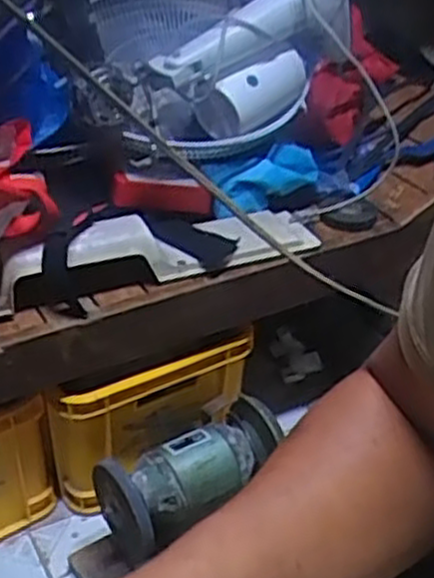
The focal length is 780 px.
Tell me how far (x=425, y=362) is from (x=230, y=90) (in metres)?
0.84

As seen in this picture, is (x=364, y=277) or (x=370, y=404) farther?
(x=364, y=277)

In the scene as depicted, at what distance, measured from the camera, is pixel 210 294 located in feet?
3.87

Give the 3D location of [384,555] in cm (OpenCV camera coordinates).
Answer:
(8.9, 14.1, 40.7)

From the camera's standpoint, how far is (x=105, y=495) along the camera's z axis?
1.12 meters

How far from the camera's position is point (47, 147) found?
123.1 centimetres

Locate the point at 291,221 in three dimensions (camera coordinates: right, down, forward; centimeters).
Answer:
(12.4, -11.1, 130.4)

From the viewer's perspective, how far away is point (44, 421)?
3.933ft

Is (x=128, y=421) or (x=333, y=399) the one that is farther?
(x=128, y=421)

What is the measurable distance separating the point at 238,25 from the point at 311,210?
327 mm

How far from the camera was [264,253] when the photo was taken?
1.19 m

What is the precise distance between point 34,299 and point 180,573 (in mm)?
797

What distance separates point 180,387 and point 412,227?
1.558 ft

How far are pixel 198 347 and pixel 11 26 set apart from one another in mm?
531

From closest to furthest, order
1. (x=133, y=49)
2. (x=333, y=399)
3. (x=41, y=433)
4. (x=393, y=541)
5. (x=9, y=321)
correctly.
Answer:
(x=393, y=541), (x=333, y=399), (x=9, y=321), (x=41, y=433), (x=133, y=49)

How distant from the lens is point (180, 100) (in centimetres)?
121.5

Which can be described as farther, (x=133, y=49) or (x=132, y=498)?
(x=133, y=49)

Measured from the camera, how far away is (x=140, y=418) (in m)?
1.24

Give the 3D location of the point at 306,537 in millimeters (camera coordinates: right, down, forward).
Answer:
(44, 122, 377)

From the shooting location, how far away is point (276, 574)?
1.168ft

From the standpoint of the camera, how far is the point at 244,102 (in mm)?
1189

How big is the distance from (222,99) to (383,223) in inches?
13.60

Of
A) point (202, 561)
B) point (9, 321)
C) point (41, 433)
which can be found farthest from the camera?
point (41, 433)
